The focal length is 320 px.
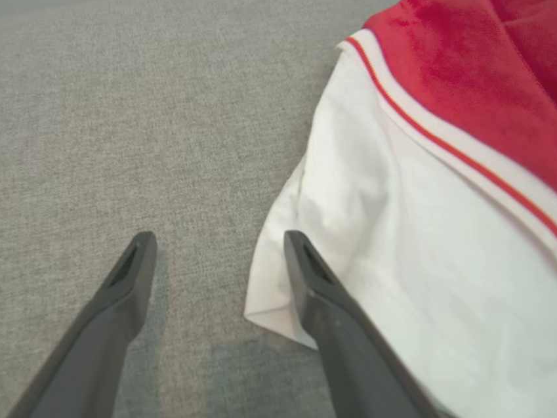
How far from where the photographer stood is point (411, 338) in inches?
4.19

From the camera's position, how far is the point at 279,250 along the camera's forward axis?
117mm

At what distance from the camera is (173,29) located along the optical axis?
0.189 meters

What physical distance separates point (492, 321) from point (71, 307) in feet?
0.446

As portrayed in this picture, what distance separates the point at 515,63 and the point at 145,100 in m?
0.158

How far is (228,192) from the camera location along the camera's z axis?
0.130 m

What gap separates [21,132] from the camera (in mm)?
134

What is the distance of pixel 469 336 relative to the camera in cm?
11.0

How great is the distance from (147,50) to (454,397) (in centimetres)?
20.5

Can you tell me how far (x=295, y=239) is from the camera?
101 mm

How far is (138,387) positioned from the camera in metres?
0.094

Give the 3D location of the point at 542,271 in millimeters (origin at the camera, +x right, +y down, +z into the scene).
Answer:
(86, 20, 119)

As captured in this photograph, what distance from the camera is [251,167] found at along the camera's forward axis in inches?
5.40

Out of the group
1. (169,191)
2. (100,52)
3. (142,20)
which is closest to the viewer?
(169,191)

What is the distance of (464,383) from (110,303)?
10.3 centimetres

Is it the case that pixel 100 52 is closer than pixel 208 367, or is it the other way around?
pixel 208 367

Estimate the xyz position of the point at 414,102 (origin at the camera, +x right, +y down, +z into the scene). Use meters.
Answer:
(0.058, -0.046, 0.147)

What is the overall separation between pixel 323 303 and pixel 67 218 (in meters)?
0.100

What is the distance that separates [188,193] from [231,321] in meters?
0.052

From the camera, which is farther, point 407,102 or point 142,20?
point 142,20

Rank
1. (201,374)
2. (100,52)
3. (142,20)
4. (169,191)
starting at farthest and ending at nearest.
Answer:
(142,20)
(100,52)
(169,191)
(201,374)

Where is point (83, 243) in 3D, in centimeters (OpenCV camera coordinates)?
(-7.2, 1.3, 11.2)

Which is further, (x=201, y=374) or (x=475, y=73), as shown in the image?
(x=475, y=73)
